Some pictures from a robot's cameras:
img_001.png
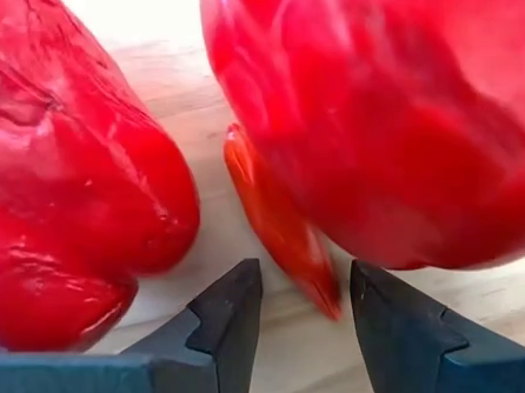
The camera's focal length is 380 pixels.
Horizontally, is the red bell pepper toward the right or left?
left

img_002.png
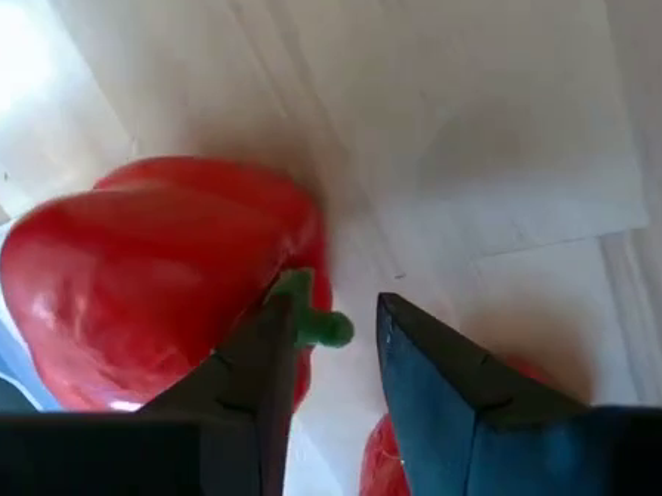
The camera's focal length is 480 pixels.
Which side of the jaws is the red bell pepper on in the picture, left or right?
left

